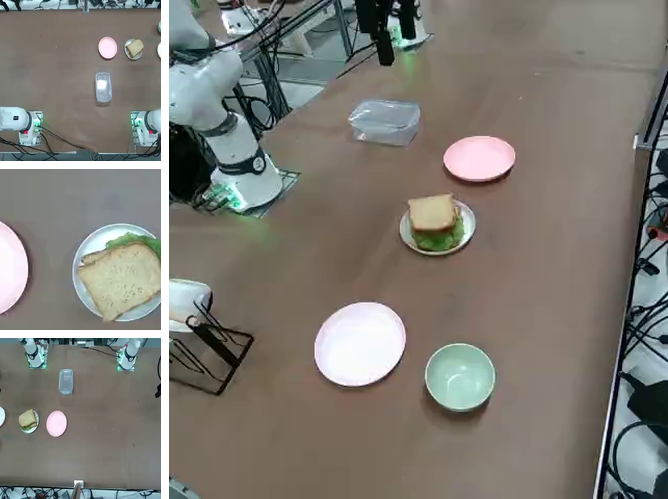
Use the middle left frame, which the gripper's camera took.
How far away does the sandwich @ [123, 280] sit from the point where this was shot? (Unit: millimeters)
527

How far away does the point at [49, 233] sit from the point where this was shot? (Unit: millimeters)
625

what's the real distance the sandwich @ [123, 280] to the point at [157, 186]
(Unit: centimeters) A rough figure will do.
19

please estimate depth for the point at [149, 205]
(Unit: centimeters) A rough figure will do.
58

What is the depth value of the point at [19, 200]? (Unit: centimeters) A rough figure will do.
64

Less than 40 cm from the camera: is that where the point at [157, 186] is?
no

